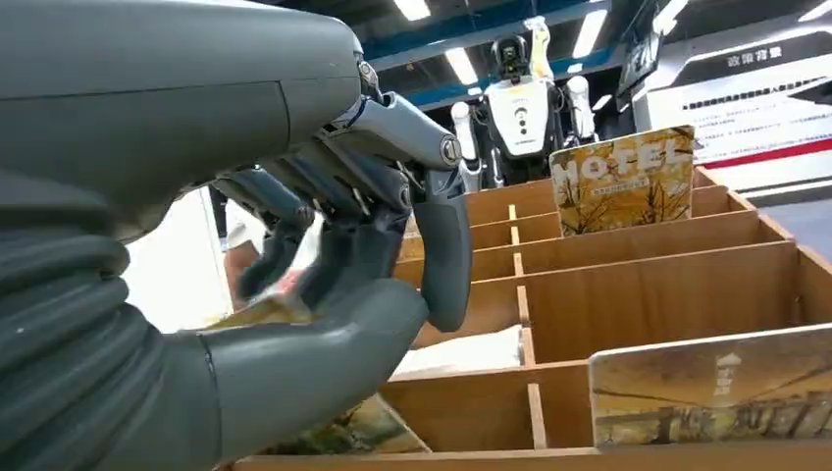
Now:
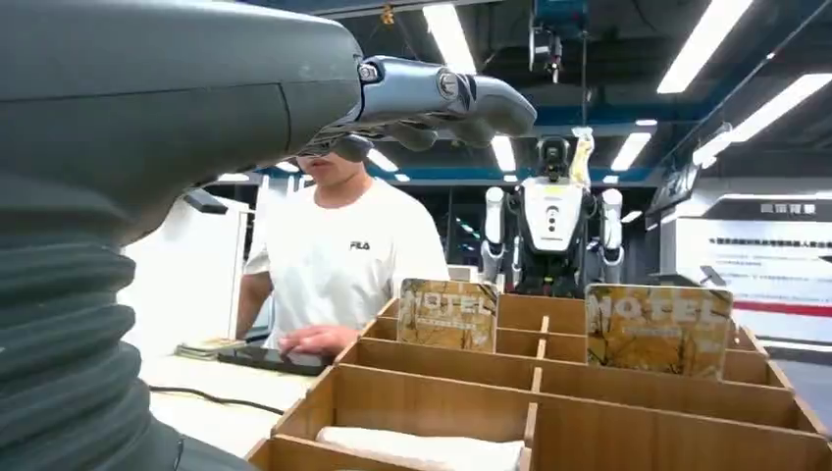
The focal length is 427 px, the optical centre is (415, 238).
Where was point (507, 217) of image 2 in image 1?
[478, 130]
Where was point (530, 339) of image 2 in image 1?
[503, 230]
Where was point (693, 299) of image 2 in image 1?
[656, 143]
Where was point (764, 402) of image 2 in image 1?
[733, 227]
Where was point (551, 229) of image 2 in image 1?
[523, 131]
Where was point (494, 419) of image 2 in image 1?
[485, 313]
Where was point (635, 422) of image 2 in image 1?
[617, 277]
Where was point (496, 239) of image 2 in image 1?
[472, 155]
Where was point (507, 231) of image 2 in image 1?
[481, 145]
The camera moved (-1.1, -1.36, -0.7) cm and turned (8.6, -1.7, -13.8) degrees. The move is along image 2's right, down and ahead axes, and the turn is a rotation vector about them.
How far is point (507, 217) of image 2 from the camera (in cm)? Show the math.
In image 1: (478, 130)
Lens distortion: small
Without the rotation = (478, 130) rotated by (-8.6, 1.7, 13.8) degrees = (505, 214)
Shift in y = 214 − 217 = -3 px, too small to triangulate
Estimated depth ≈ 216.3 cm
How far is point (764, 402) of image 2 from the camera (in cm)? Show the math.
In image 1: (733, 227)
Lens distortion: small
Without the rotation = (733, 227) rotated by (-8.6, 1.7, 13.8) degrees = (745, 373)
Shift in y = 373 − 402 = -29 px
Pixels from centre = 373 − 238 = 135 px
Depth = (focal length × move down − pixels from centre × move ahead) ÷ shift = (427 × (-1.36) − 135 × (-0.7)) ÷ (-29) = (-580.72 − (-94.5)) ÷ (-29) = -486.22 ÷ (-29) = 16.8 cm
